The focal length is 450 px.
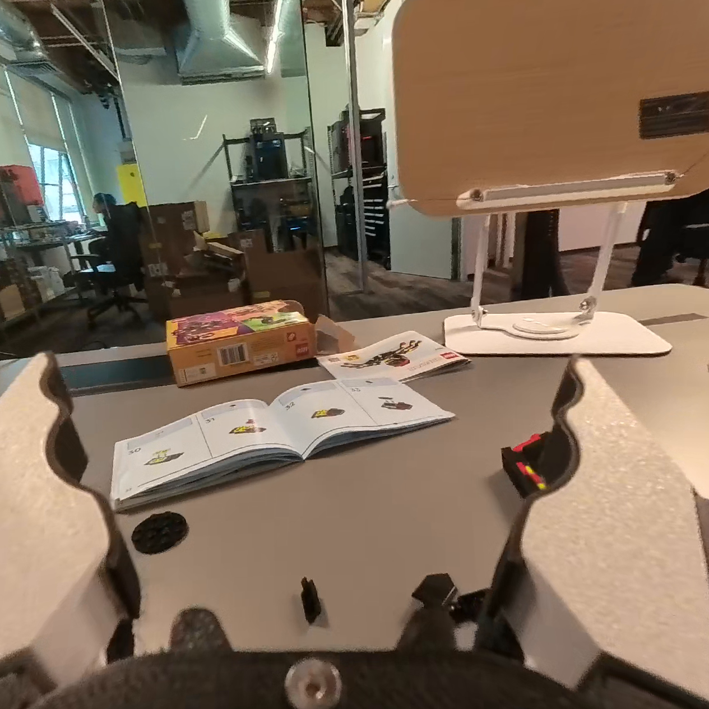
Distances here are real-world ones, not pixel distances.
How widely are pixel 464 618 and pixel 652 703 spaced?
0.551ft

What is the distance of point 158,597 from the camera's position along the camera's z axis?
0.213 meters

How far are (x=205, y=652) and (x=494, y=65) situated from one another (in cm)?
58.6

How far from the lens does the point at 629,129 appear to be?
1.677 ft

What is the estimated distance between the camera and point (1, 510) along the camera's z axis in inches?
2.69

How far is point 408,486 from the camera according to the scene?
295mm

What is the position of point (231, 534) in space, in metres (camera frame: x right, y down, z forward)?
(-0.075, 0.109, 0.256)

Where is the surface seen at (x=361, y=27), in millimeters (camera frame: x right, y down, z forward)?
(12, -3394, 5013)

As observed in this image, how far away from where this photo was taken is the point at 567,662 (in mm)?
62

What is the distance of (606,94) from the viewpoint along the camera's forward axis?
51.0 cm

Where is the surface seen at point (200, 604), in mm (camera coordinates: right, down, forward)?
(-78, 125, 210)

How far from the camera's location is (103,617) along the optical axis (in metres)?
0.060

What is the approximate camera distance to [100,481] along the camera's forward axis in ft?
1.025

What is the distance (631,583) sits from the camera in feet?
0.219

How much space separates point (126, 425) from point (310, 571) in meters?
0.255
